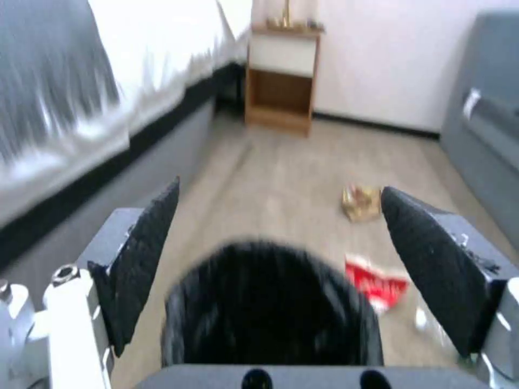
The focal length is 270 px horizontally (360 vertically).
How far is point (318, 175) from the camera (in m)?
1.244
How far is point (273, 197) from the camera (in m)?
1.072
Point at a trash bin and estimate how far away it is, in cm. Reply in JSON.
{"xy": [262, 303], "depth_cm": 44.3}
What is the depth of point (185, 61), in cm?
83.3
